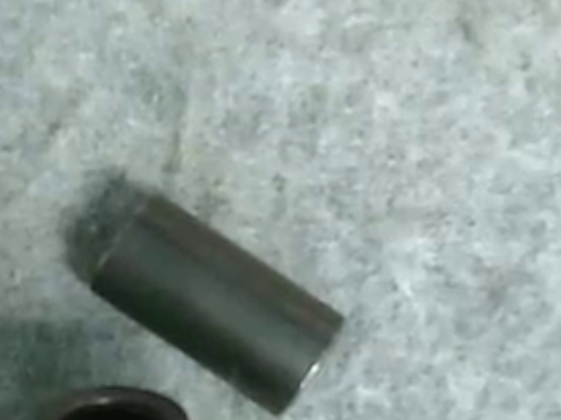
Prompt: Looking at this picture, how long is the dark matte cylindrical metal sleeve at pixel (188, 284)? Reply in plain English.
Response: I make the dark matte cylindrical metal sleeve at pixel (188, 284) about 1.3 inches.

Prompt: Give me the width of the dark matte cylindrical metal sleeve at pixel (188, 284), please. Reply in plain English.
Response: 0.6 inches, roughly.

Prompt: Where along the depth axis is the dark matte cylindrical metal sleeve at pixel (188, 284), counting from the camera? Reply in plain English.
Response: The dark matte cylindrical metal sleeve at pixel (188, 284) sits about 4.9 inches away.

